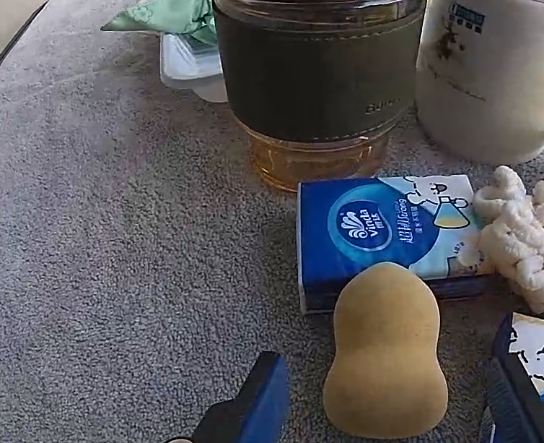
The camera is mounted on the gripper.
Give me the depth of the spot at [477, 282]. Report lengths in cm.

About 15.4 cm

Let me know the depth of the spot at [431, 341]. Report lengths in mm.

About 128 mm

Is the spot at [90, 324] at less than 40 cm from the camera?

Yes

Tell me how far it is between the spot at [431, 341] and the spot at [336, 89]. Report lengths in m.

About 0.096 m

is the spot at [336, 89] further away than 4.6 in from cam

Yes

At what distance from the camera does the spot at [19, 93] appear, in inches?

About 13.3 in

